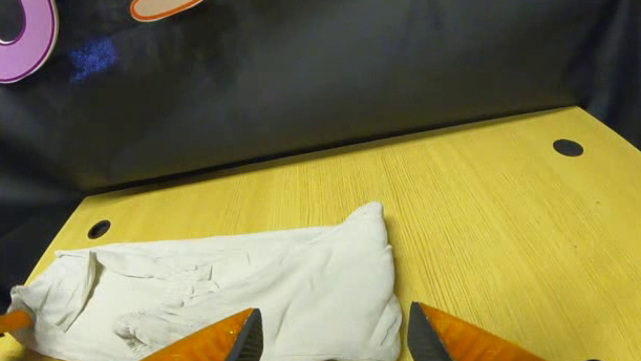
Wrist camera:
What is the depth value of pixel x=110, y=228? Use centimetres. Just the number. 57.9
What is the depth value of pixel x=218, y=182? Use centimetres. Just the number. 63.4
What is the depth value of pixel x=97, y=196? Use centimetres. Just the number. 70.9
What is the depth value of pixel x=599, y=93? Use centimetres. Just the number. 52.6
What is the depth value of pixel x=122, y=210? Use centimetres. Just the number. 62.5
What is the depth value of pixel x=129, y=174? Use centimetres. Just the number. 60.4
